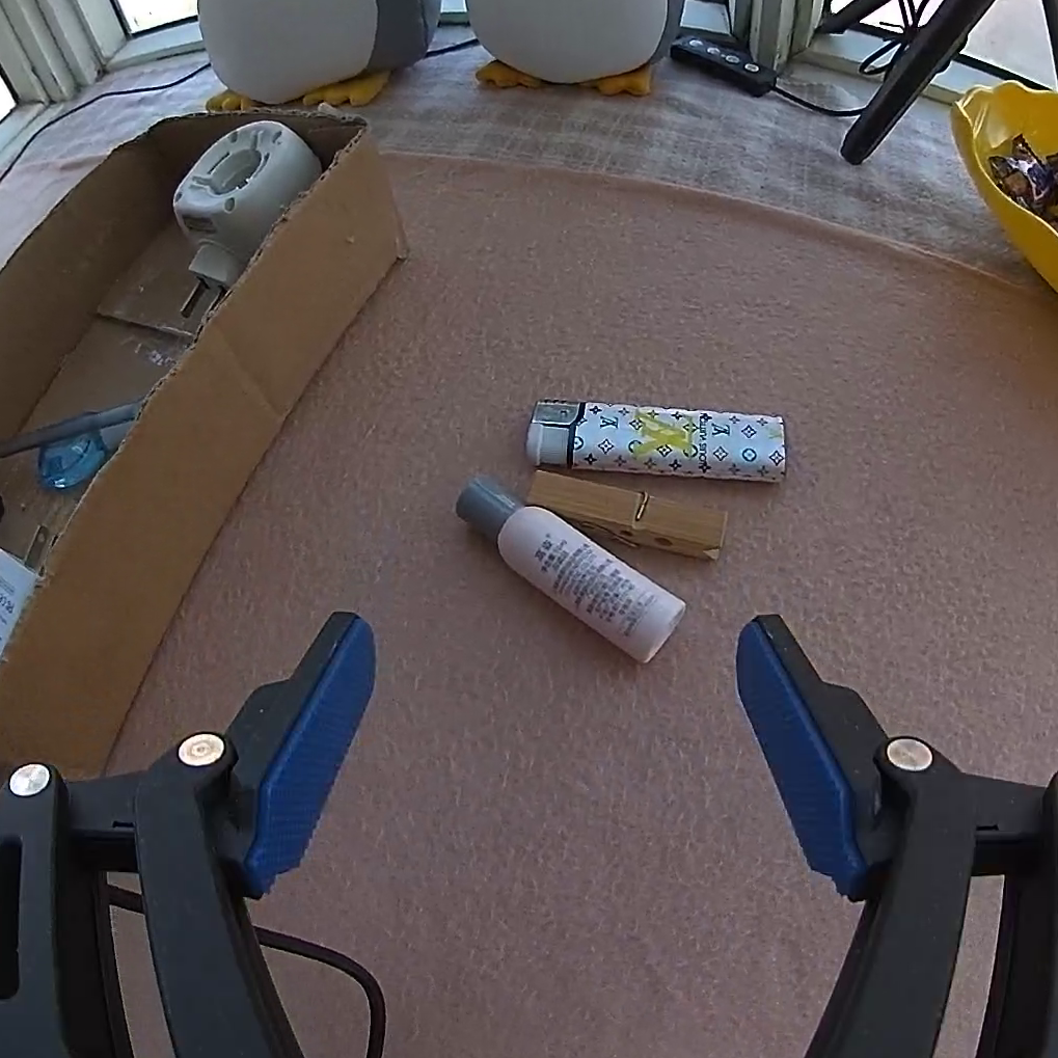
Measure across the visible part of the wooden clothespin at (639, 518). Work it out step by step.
Actual size ≈ 5.8 cm
Edge pixels: (528, 490), (723, 540)
Apparent size = sqrt((723 - 528)^2 + (540 - 490)^2) = 201 px
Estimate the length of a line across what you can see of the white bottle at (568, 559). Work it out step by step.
Actual size ≈ 1.9 cm
Edge pixels: (544, 594), (585, 536)
Apparent size = sqrt((585 - 544)^2 + (594 - 536)^2) = 71 px
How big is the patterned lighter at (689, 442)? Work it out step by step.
Actual size ≈ 8.0 cm
Edge pixels: (528, 432), (786, 449)
Apparent size = sqrt((786 - 528)^2 + (449 - 432)^2) = 259 px
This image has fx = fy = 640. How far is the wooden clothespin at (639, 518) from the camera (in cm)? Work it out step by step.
Distance from the camera = focal length * actual size / apparent size = 640 * 5.8 / 201 = 18.5 cm
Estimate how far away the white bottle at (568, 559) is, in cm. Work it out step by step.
Distance from the camera = focal length * actual size / apparent size = 640 * 1.9 / 71 = 17.1 cm
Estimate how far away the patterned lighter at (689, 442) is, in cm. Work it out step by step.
Distance from the camera = focal length * actual size / apparent size = 640 * 8.0 / 259 = 19.8 cm
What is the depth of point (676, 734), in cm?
16.0
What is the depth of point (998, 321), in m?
0.220
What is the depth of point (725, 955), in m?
0.127
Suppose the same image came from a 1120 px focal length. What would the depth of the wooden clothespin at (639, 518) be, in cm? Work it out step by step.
Distance from the camera = focal length * actual size / apparent size = 1120 * 5.8 / 201 = 32.3 cm
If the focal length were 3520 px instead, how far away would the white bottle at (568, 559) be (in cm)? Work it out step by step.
Distance from the camera = focal length * actual size / apparent size = 3520 * 1.9 / 71 = 94.2 cm
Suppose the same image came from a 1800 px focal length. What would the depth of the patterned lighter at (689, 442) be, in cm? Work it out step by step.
Distance from the camera = focal length * actual size / apparent size = 1800 * 8.0 / 259 = 55.6 cm
